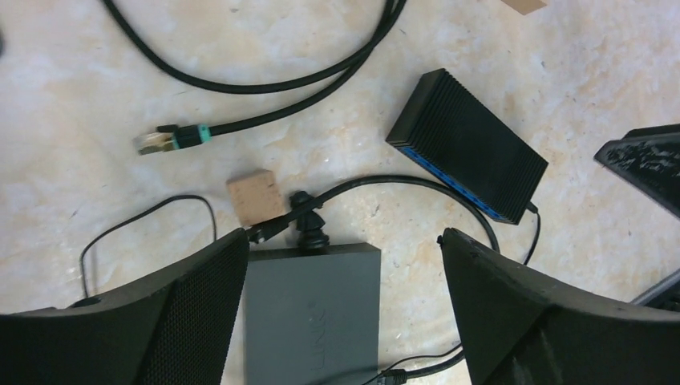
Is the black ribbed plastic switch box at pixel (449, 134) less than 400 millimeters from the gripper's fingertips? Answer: yes
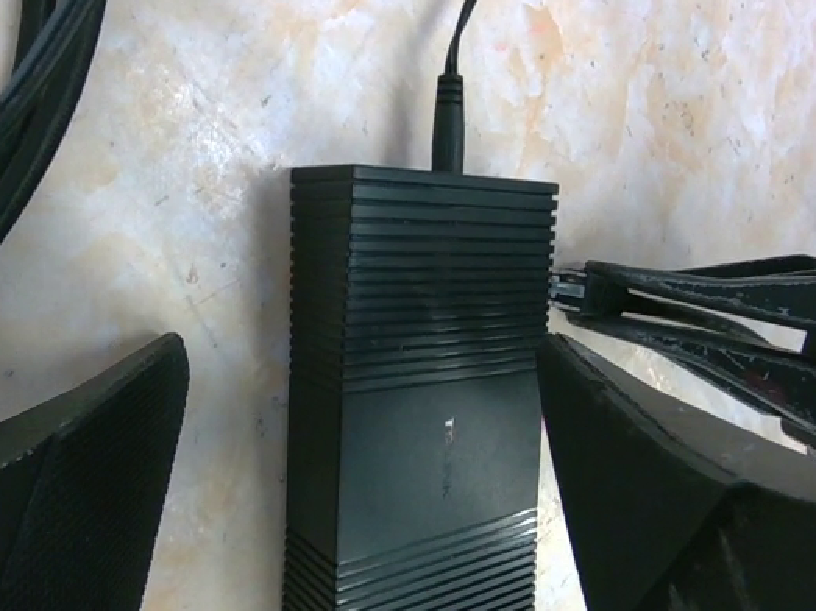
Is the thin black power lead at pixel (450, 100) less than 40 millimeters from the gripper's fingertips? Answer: no
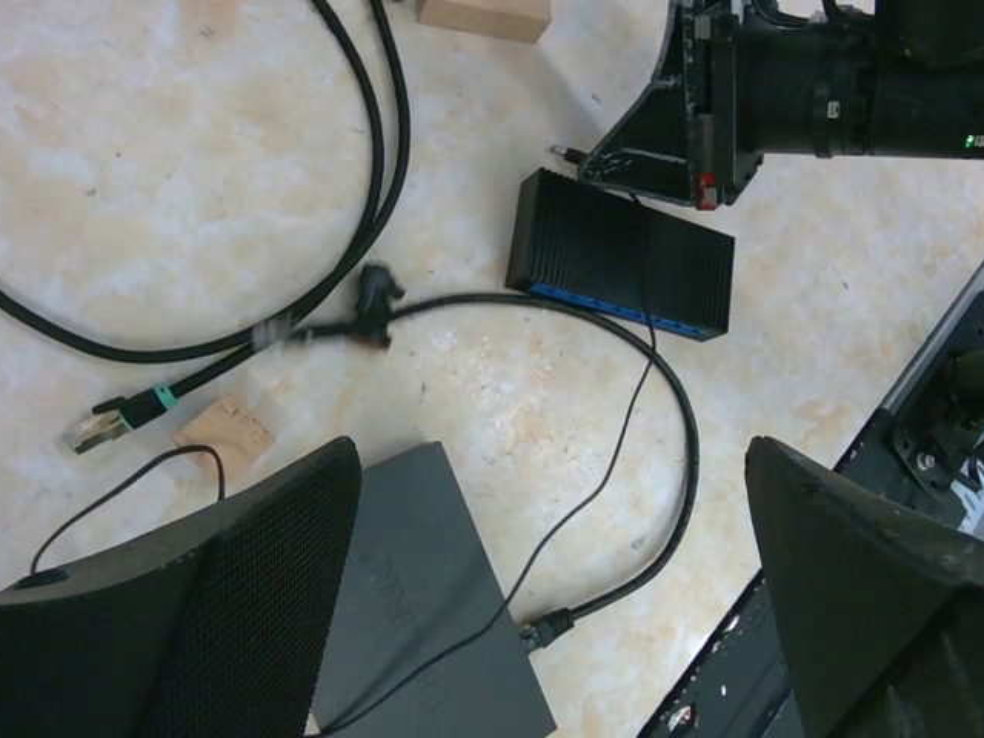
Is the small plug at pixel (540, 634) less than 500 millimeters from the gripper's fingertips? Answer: yes
